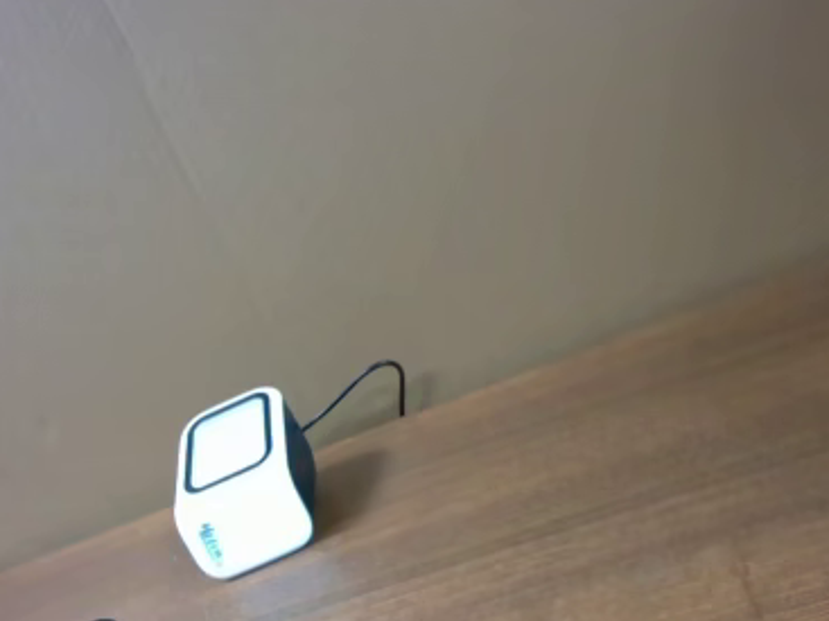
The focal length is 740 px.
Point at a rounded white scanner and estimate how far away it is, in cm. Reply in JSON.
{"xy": [247, 457], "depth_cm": 52.7}
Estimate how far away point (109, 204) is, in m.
0.593
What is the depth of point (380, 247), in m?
0.610
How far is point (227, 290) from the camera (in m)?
0.624
